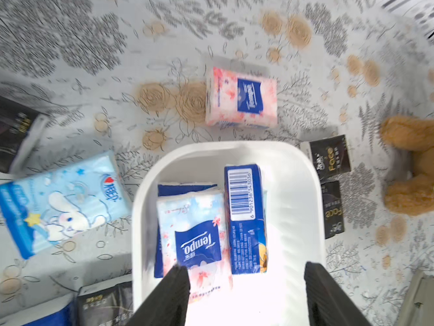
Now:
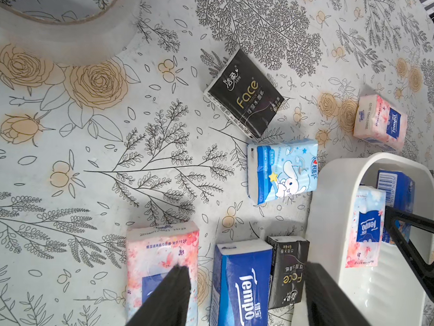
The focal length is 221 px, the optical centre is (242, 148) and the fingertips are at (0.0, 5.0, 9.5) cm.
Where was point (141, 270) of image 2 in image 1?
out of view
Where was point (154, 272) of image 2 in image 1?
out of view
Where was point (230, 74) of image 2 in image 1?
out of view
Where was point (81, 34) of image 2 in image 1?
out of view
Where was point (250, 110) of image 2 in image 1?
out of view
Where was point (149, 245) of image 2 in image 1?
out of view
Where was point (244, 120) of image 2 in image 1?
out of view
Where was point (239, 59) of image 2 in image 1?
out of view
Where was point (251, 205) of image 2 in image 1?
[48, 254]
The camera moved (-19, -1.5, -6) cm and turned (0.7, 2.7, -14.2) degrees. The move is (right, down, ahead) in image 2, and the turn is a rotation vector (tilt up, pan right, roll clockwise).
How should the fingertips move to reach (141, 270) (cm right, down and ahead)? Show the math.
Same point in image 1: out of view, so can't triangulate
Estimated depth ≈ 15.5 cm
Right of the camera ≈ -7.1 cm
Down from the camera ≈ 8.0 cm
From the fingertips = (right, down, depth) - fingertips = (-7.1, 8.0, 15.5) - (0.0, 5.0, 9.5) = (-7.1, 3.0, 6.0) cm
Between the fingers? no
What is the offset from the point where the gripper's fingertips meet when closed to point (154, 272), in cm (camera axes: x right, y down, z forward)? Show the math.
Same point in image 1: out of view, so can't triangulate
Estimated depth ≈ 15.9 cm
Right of the camera ≈ -6.3 cm
Down from the camera ≈ 8.4 cm
From the fingertips = (right, down, depth) - fingertips = (-6.3, 8.4, 15.9) - (0.0, 5.0, 9.5) = (-6.3, 3.4, 6.4) cm
Between the fingers? no
